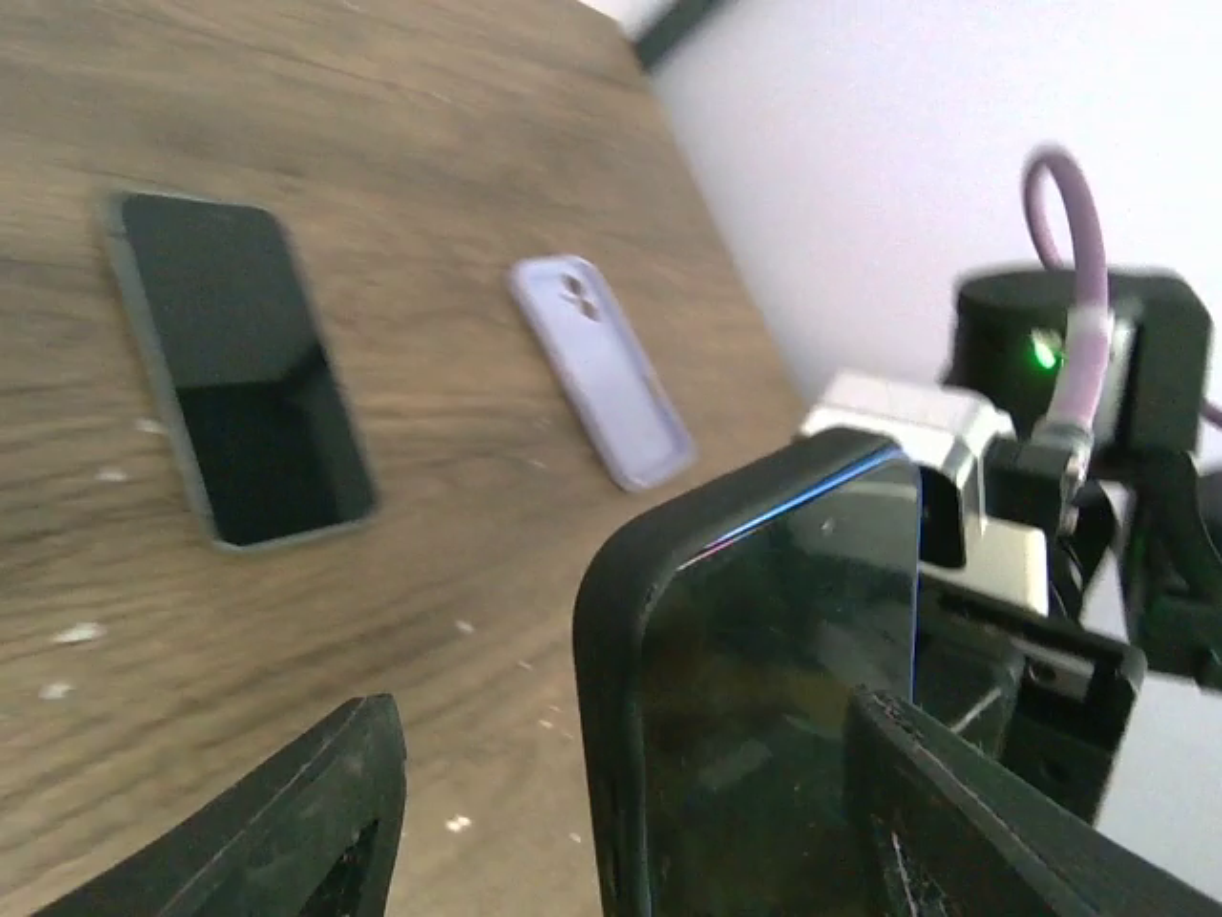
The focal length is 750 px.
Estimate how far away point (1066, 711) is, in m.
0.191
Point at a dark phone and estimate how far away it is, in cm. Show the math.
Pixel: (239, 365)
Endpoints: (178, 195), (299, 537)
Apparent size = √((299 - 178)² + (537 - 195)²) = 363 px
Actual size ≈ 14.7 cm
Distance = focal length × actual size / apparent size = 750 × 14.7 / 363 = 30.4 cm
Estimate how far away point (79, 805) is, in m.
0.210
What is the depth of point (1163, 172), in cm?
55.2
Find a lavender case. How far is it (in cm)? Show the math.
Pixel: (602, 373)
Endpoints: (544, 259), (663, 481)
Apparent size = √((663 - 544)² + (481 - 259)²) = 252 px
Actual size ≈ 15.8 cm
Distance = focal length × actual size / apparent size = 750 × 15.8 / 252 = 47.0 cm
